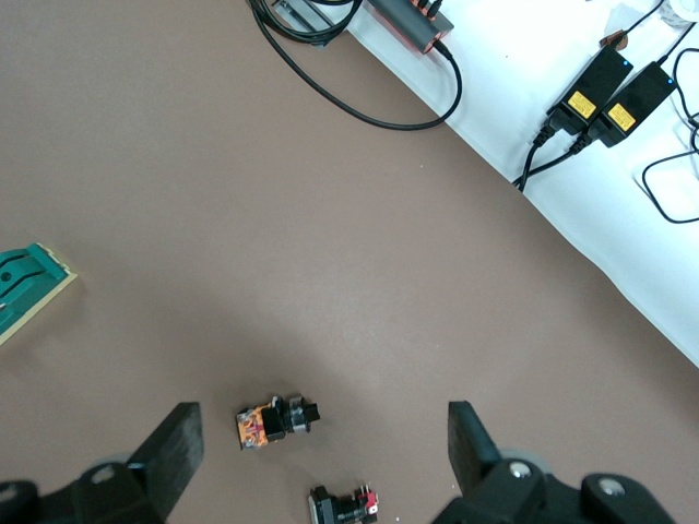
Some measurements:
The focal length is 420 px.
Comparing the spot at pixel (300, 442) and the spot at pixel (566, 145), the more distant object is the spot at pixel (566, 145).
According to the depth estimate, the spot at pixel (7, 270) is 37.1 centimeters from the camera.
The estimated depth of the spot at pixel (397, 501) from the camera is 42.8 centimeters.
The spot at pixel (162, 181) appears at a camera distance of 44.6 centimeters.
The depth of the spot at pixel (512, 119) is 51.1 centimeters.
